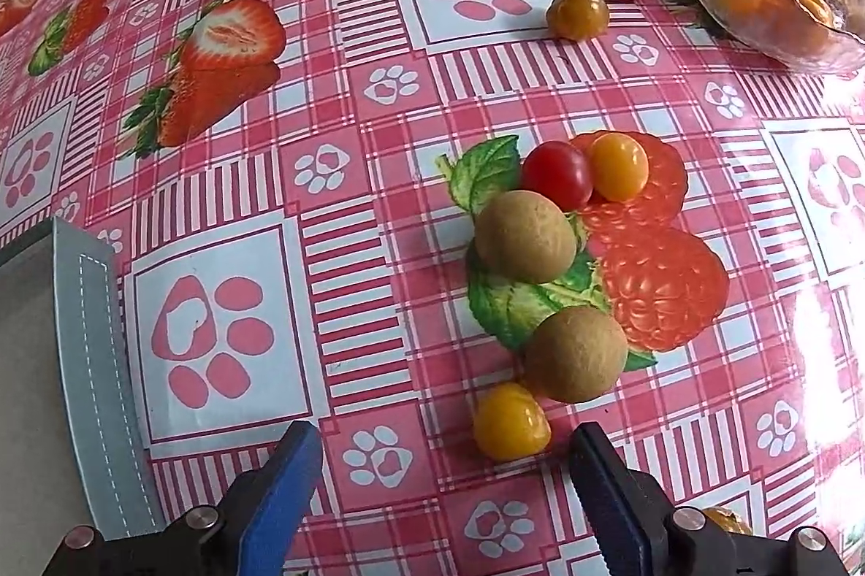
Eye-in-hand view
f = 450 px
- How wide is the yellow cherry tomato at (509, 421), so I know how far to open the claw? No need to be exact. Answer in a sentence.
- I'd say 0.02 metres.
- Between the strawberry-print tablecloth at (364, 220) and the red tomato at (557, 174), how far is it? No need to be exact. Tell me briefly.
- 0.06 metres
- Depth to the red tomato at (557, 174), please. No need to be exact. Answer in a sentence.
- It's roughly 0.12 metres from the lens.
